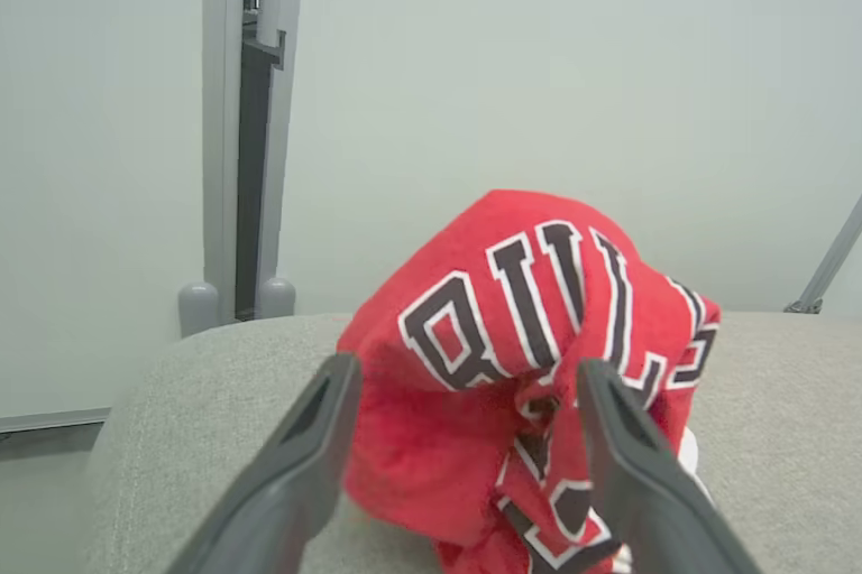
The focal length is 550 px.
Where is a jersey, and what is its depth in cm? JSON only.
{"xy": [524, 391], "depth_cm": 17.0}
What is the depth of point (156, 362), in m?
0.341
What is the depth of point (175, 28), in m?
0.463
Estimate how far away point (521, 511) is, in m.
0.190
